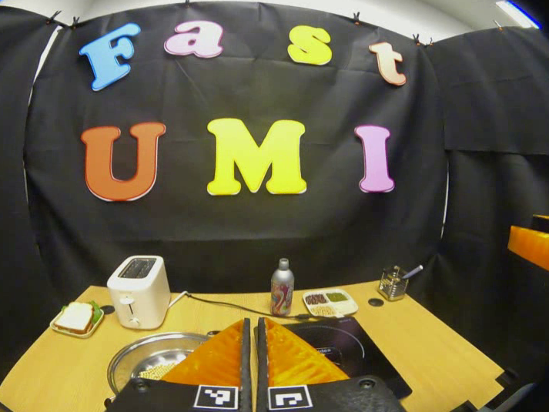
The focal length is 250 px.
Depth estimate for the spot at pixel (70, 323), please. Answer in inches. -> The depth is 14.7 inches.
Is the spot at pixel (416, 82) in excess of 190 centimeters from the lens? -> nope
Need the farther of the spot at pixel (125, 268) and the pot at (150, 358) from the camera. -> The more distant is the spot at pixel (125, 268).
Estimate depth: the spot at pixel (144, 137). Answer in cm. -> Its depth is about 62.6 centimeters.
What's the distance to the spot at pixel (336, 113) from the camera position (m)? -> Around 0.739 meters.
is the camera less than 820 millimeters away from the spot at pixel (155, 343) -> yep
